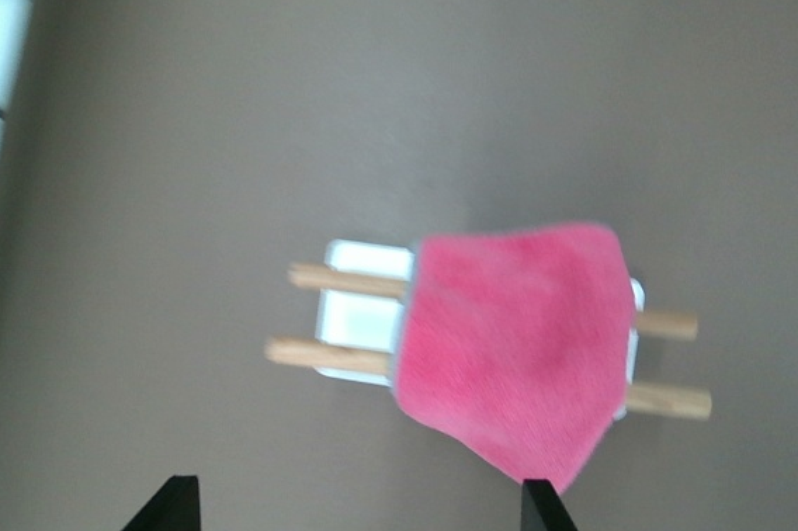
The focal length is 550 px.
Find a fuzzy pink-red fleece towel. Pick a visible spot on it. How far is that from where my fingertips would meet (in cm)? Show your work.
Where the fingertips would meet: pixel (363, 487), depth ≈ 16.4 cm
Fuzzy pink-red fleece towel: pixel (513, 353), depth ≈ 28.1 cm
Ahead = object depth − fingertip depth = 28.1 − 16.4 = 11.7 cm
Right of the fingertips ≈ 7.0 cm
Down from the fingertips ≈ -2.5 cm
Distance = √(ahead² + right² + down²) = √(11.7² + 7.0² + (-2.5)²) = 13.9 cm
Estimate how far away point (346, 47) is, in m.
0.431
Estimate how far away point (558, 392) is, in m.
0.272
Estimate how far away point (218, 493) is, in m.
0.440
